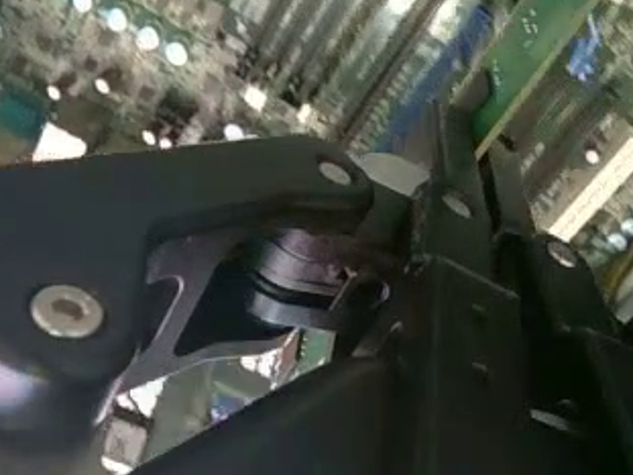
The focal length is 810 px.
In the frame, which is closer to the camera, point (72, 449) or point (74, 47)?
point (72, 449)

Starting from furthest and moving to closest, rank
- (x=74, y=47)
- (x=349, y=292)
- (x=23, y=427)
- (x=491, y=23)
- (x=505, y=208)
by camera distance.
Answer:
(x=74, y=47) > (x=491, y=23) > (x=505, y=208) > (x=349, y=292) > (x=23, y=427)

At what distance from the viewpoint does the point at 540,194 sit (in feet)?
1.135

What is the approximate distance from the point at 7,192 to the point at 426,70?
0.256 metres

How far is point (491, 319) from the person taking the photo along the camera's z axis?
0.096m

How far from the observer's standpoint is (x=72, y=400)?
0.244ft

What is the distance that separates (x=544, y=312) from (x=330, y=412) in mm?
46

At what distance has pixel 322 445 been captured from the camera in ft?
0.258

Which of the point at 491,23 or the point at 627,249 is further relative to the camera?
the point at 627,249

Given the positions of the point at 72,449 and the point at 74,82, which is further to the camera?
the point at 74,82

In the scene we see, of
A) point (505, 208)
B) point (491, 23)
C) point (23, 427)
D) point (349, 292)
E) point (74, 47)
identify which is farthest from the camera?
point (74, 47)

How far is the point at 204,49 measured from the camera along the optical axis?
0.334 meters

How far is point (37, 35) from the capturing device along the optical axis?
342 millimetres

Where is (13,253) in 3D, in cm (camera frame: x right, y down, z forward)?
(-2.9, 0.1, 8.1)

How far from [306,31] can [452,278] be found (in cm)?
23.9

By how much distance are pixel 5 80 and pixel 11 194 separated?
294mm

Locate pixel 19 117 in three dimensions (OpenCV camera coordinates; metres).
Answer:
(-0.126, -0.052, 0.358)

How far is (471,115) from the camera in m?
0.160

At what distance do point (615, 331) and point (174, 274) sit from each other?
6.4 cm

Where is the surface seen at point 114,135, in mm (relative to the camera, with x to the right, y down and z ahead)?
(-86, -44, 358)

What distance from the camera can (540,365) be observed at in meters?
0.111

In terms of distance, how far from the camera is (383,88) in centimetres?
32.9

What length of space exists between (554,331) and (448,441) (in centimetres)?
4.2
